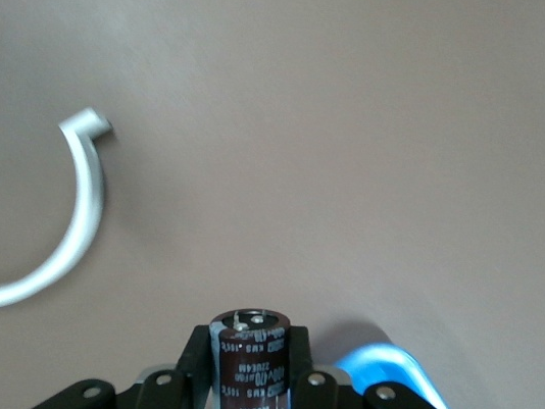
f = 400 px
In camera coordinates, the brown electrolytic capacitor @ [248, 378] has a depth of 140 millimeters.
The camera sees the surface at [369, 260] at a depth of 316 millimeters.
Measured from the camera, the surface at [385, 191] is 316 millimeters away.
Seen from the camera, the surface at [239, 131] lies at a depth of 304 millimeters.
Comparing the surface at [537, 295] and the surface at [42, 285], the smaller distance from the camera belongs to the surface at [42, 285].
